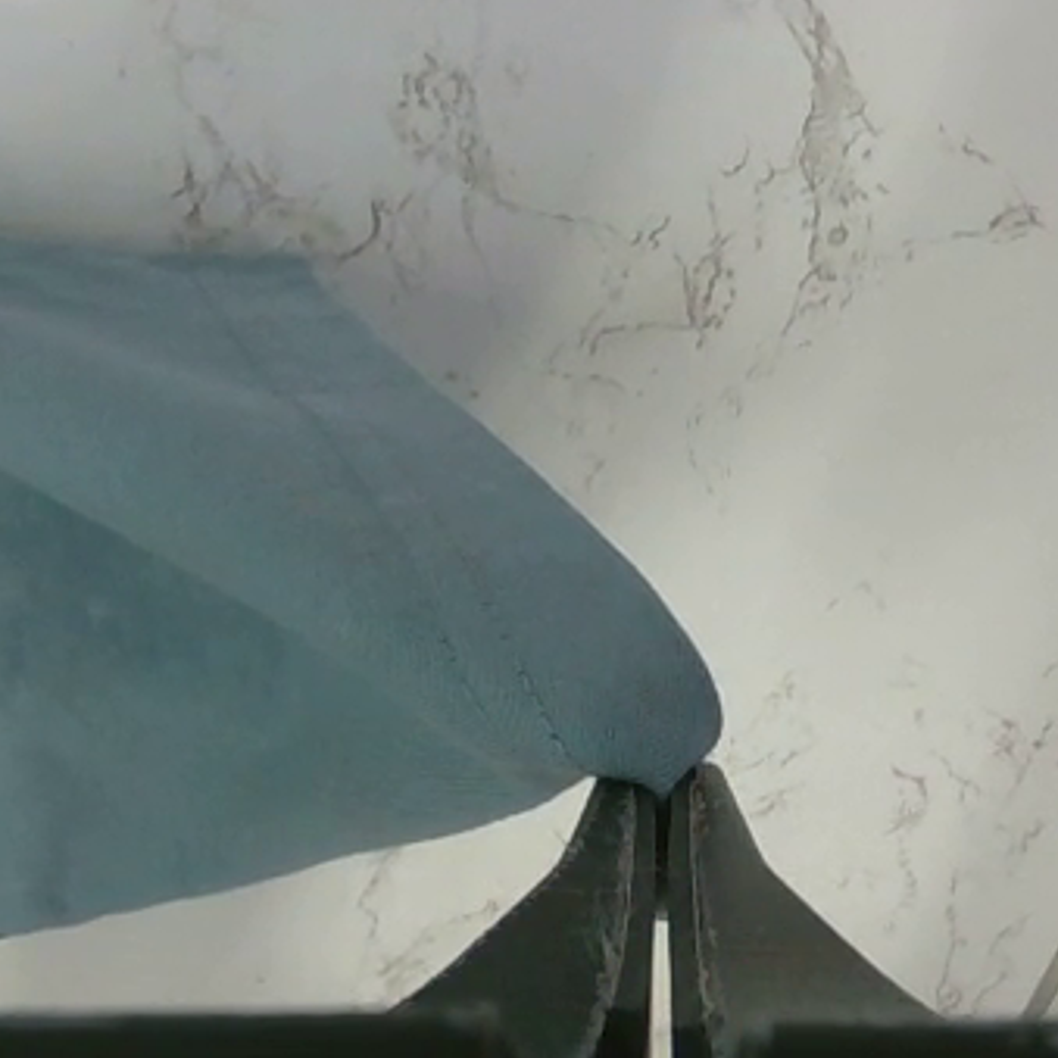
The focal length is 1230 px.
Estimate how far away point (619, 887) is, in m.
0.101
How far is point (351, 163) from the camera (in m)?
0.245
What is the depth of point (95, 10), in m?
0.225
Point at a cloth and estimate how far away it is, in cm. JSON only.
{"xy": [113, 591], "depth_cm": 22.4}
